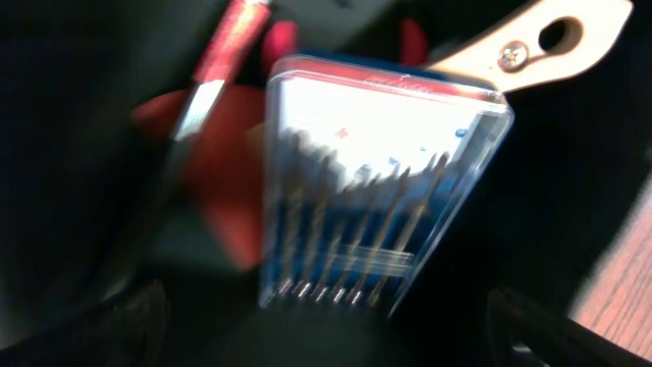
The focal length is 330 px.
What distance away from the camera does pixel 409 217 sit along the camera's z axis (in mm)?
138

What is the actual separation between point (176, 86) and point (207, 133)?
0.032 metres

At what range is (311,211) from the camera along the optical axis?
13.9cm

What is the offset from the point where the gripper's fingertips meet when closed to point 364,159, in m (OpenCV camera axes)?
(0.014, -0.043, 0.026)

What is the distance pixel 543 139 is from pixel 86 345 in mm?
146

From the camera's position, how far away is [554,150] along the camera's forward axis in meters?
0.114

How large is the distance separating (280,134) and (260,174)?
3.8cm

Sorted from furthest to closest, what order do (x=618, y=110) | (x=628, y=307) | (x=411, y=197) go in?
1. (x=628, y=307)
2. (x=411, y=197)
3. (x=618, y=110)

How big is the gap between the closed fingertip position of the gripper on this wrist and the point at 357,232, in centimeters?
5.4

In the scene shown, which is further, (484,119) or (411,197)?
(411,197)

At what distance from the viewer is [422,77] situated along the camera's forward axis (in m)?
0.102

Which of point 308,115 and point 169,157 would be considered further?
point 169,157

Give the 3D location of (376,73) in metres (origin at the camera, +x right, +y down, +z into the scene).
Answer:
(0.015, -0.034, 0.101)

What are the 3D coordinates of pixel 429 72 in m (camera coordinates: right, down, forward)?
(0.032, -0.035, 0.103)

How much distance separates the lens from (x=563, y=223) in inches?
4.24

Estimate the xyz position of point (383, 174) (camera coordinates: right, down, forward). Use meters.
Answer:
(0.021, -0.004, 0.125)

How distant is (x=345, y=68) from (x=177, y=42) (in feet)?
0.300

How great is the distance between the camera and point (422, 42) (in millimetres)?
148

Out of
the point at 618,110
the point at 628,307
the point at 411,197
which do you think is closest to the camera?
the point at 618,110

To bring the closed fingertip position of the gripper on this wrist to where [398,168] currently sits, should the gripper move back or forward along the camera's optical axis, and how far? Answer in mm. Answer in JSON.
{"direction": "forward", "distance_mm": 27}

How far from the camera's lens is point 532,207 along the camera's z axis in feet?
0.397

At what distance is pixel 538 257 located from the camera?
0.378 feet

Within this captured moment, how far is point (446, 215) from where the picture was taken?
0.442 ft

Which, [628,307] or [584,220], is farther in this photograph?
[628,307]

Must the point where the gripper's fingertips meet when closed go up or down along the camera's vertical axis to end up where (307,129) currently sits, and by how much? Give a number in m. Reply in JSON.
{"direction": "up", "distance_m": 0.052}

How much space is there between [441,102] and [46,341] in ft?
0.365

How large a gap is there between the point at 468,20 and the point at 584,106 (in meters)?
0.063
